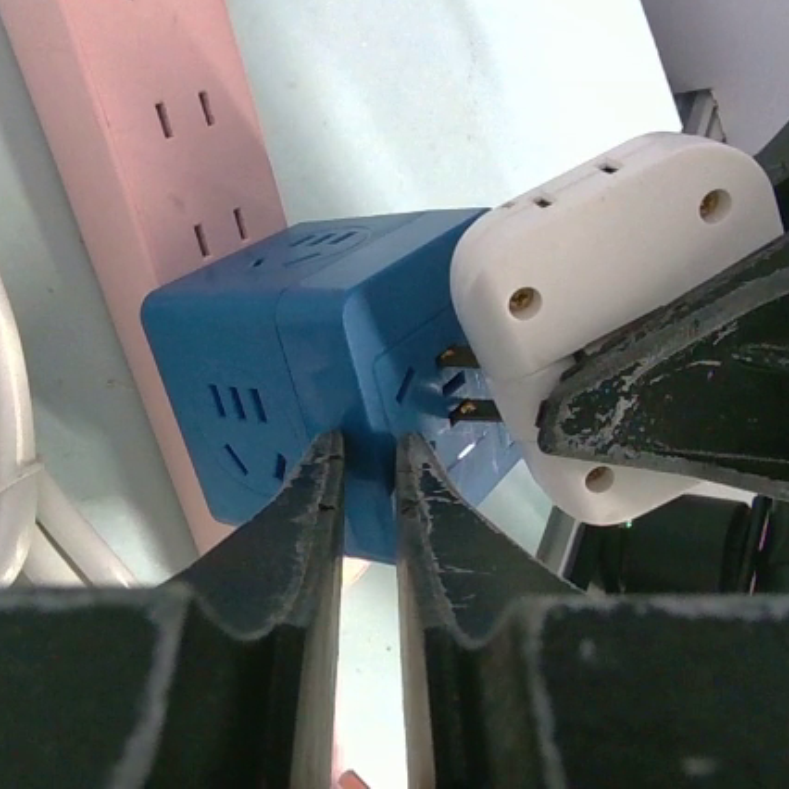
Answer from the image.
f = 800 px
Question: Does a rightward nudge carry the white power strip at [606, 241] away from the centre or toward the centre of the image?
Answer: away from the centre

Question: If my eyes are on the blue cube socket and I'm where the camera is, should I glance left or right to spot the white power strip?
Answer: right

